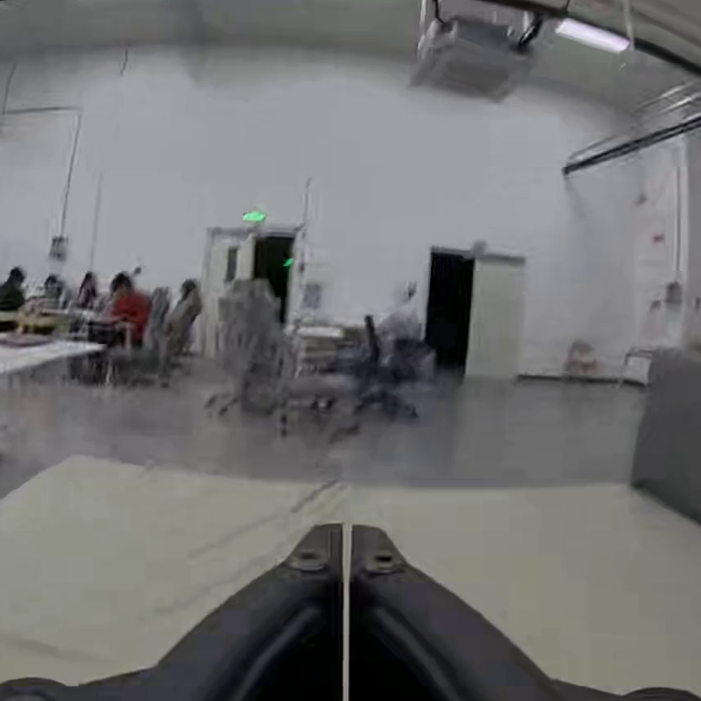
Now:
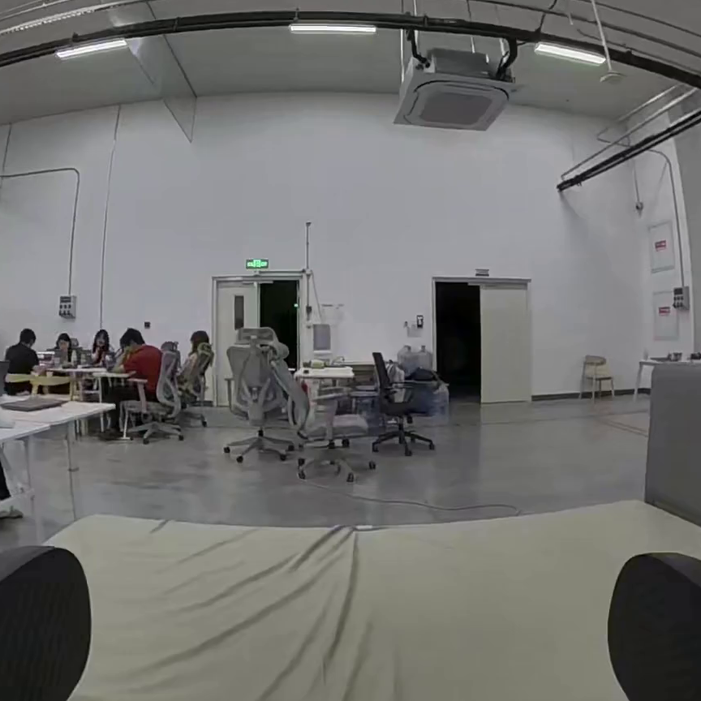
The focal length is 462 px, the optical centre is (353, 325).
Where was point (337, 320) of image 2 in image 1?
[329, 280]
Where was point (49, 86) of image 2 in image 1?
[58, 22]
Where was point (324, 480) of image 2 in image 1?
[305, 439]
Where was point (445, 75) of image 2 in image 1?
[465, 43]
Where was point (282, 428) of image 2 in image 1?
[267, 384]
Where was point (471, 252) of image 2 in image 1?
[468, 225]
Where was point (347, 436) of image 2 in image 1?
[331, 397]
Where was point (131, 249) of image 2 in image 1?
[128, 192]
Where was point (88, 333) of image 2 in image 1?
[78, 275]
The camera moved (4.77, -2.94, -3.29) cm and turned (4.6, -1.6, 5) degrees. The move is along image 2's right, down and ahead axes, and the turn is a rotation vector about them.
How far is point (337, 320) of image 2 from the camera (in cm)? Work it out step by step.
In image 1: (329, 280)
Lens distortion: small
Corrected for the turn = (329, 280) rotated by (-4.6, 1.6, -5) degrees = (340, 319)
Parallax in x = 340 - 337 = 3 px, too small to triangulate
Depth by eye ≈ 722.4 cm
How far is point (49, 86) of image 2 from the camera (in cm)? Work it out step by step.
In image 1: (58, 22)
Lens distortion: too large to triangulate
Depth by eye ≈ 604.2 cm
